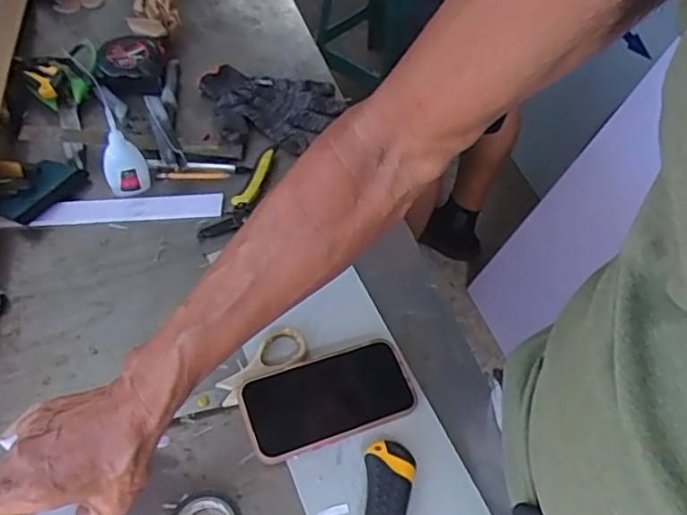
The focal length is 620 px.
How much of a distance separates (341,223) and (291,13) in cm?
66.1

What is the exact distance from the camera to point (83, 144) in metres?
0.72

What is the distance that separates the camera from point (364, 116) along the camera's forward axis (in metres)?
0.39

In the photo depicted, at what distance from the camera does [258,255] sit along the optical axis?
1.349ft

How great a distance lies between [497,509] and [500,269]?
3.254ft

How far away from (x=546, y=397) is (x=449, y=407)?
0.761ft

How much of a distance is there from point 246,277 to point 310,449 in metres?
0.19

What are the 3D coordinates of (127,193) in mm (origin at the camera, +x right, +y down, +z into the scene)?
(-243, -72, 696)

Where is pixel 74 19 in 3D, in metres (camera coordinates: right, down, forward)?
(-0.396, -0.351, 0.911)

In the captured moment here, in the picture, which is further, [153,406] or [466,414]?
[466,414]

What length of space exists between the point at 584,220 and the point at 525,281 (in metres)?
0.20

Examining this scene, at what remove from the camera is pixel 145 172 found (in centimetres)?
69.8

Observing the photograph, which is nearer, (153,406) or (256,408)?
(153,406)

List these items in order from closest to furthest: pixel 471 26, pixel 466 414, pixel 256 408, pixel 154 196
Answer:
1. pixel 471 26
2. pixel 256 408
3. pixel 466 414
4. pixel 154 196

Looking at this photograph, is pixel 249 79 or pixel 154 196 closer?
pixel 154 196

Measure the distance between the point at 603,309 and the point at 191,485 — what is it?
1.172 ft

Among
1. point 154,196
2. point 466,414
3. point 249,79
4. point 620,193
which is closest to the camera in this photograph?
point 466,414

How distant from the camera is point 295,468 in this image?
0.52 meters

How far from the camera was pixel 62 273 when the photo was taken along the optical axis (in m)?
0.64

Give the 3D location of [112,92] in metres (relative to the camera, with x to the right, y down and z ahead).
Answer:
(-0.290, -0.207, 0.777)

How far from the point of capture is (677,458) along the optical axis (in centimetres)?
28.3

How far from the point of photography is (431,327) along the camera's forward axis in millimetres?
623

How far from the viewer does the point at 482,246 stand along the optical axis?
64.57 inches
